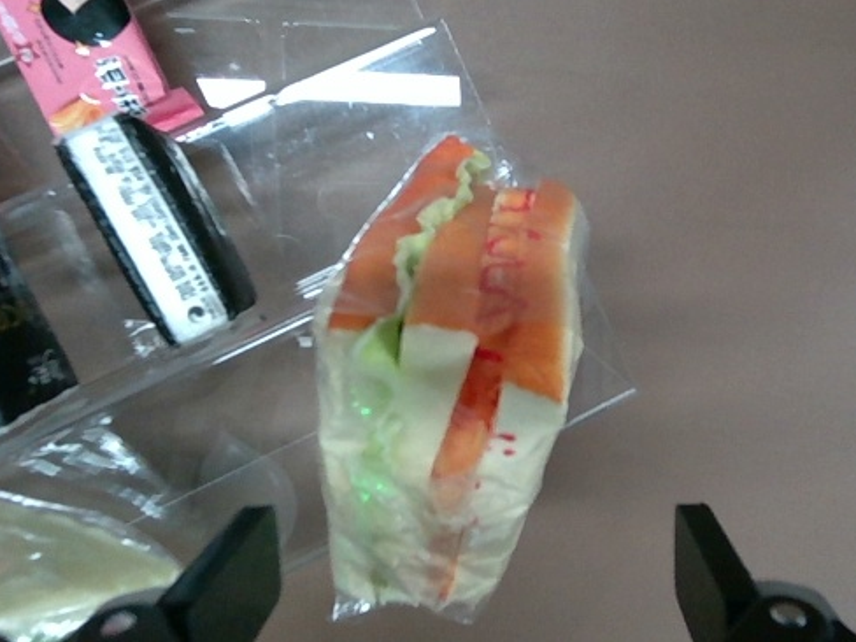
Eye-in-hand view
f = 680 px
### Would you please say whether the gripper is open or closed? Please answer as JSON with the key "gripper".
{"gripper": "open"}

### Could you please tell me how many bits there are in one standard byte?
Eight bits

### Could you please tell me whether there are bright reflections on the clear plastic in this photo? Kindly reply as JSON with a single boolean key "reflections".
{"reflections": true}

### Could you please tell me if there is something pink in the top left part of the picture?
Yes, there is a pink packet in the top left.

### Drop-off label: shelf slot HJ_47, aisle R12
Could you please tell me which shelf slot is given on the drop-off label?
The shelf slot is HJ_47.

### How far laterally do the gripper fingers have to travel to be aligned with the spot @ column 25, row 569?
Left 12.5 cm

### What lateral offset do the fingertips have to make up to be aligned with the spot @ column 456, row 385?
Left 0.5 cm

